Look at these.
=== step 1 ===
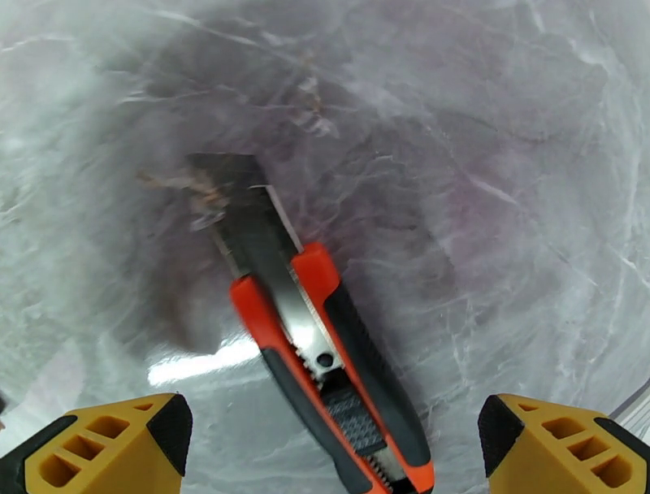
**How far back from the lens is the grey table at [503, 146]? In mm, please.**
93 millimetres

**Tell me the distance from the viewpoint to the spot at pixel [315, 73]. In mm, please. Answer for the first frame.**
82 millimetres

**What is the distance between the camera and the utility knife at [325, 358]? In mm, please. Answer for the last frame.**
95 millimetres

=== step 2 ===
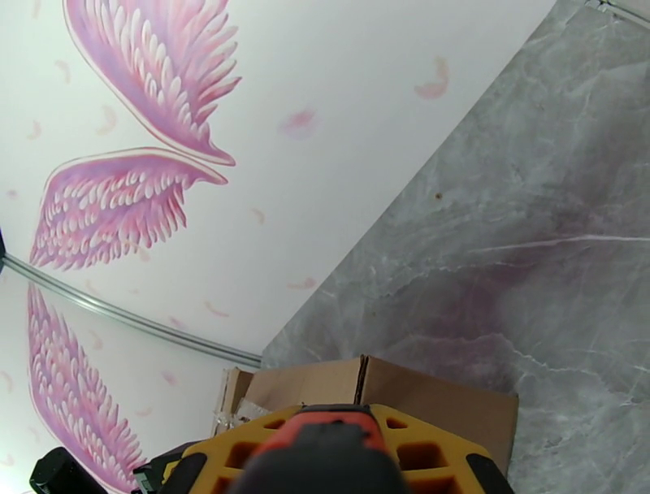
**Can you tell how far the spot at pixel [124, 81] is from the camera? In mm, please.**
411 millimetres

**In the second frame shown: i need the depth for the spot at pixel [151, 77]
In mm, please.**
414 millimetres

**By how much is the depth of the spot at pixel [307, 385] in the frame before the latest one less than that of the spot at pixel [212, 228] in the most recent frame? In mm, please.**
539 millimetres

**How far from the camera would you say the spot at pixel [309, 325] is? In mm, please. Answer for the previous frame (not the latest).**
92 millimetres

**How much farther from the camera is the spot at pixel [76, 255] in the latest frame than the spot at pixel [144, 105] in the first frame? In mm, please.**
619 millimetres

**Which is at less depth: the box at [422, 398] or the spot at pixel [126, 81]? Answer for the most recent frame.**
the box at [422, 398]

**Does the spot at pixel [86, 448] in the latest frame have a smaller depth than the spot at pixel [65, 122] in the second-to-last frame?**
nope

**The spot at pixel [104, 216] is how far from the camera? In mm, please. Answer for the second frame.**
611 millimetres

